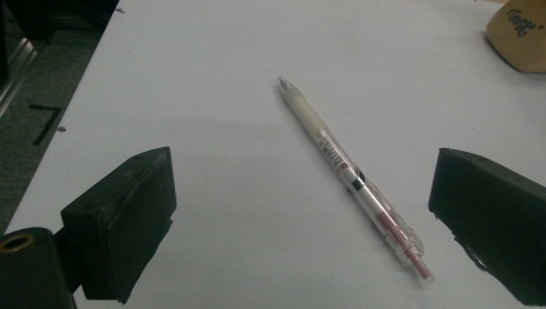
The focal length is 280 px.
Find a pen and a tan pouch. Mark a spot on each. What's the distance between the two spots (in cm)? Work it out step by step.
Pen: pixel (402, 240), depth ≈ 14.2 cm
Tan pouch: pixel (517, 26), depth ≈ 26.8 cm
Difference across the image ≈ 23.8 cm
Depth difference = 26.8 - 14.2 = 12.6 cm
Total distance = sqrt(difference across the image^2 + depth difference^2) = sqrt(23.8^2 + 12.6^2) = 26.9 cm
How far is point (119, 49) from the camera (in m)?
0.202
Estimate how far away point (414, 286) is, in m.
0.138
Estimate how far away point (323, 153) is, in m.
0.173
